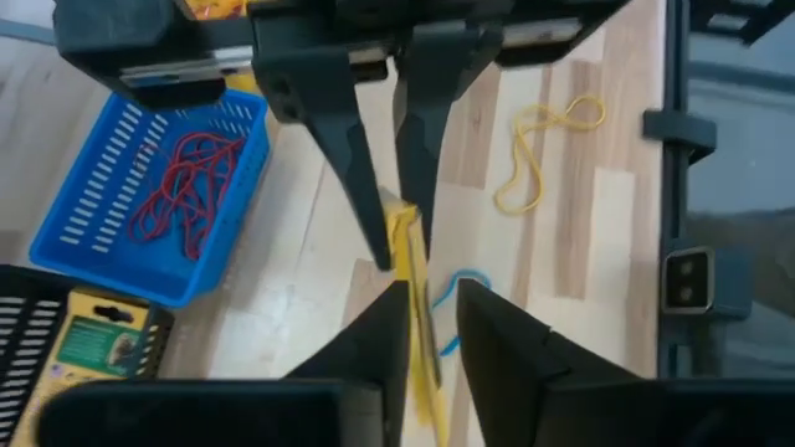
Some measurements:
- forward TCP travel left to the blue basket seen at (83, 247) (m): 0.17
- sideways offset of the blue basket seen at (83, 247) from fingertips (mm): left 239
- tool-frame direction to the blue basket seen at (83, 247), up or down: down
